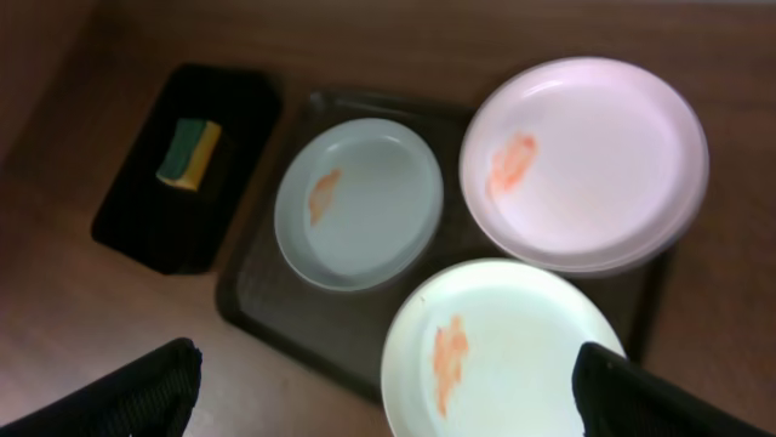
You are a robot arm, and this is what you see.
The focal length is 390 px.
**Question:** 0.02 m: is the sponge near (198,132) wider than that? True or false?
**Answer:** true

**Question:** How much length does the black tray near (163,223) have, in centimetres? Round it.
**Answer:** 27 cm

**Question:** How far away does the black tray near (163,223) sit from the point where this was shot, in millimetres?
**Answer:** 525 mm

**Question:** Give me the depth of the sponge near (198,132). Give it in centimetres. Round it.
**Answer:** 51 cm

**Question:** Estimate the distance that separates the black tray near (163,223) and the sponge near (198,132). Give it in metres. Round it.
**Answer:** 0.13 m

